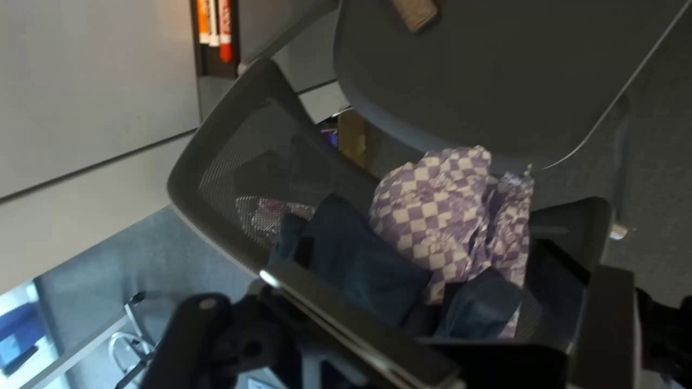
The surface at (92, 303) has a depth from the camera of 256.4 cm.
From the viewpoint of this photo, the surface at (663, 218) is 110.7 cm away.
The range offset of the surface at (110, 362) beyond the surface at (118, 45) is 192.7 cm.
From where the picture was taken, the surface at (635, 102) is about 103.1 cm away.
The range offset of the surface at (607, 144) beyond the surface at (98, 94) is 59.6 cm.
